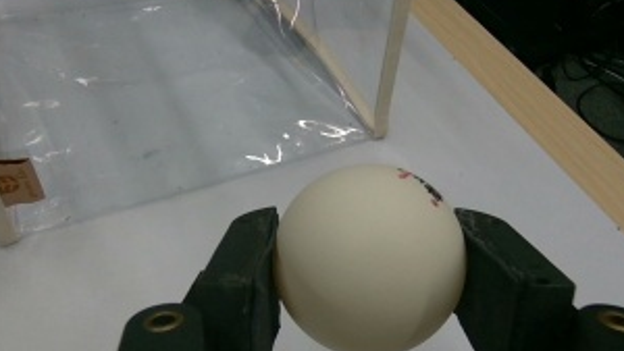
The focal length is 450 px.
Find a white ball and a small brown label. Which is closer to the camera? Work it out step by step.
White ball: at (369, 264), depth ≈ 8.0 cm
Small brown label: at (15, 177), depth ≈ 21.1 cm
Compare the depths: 8.0 < 21.1
Closer: white ball
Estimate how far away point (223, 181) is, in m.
0.286
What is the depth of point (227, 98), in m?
0.330
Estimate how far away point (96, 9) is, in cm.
36.1
